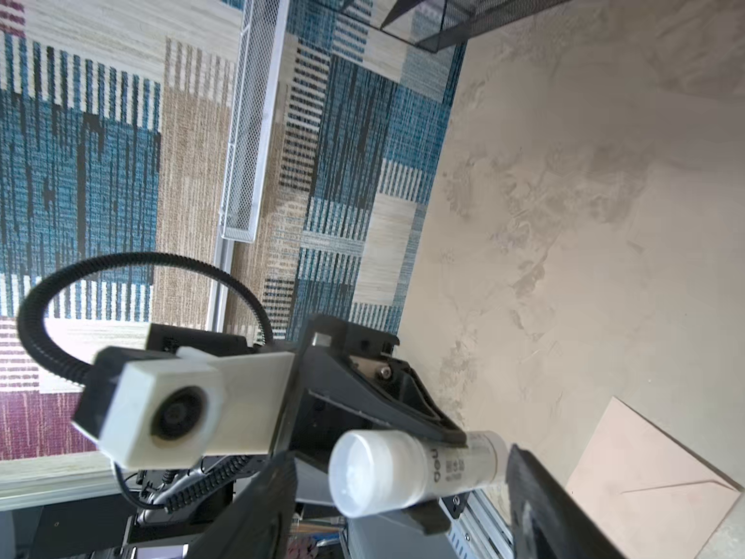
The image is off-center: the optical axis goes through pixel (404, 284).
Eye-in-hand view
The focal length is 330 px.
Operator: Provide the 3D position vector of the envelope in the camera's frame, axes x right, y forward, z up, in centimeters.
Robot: (24.2, 31.0, -19.1)
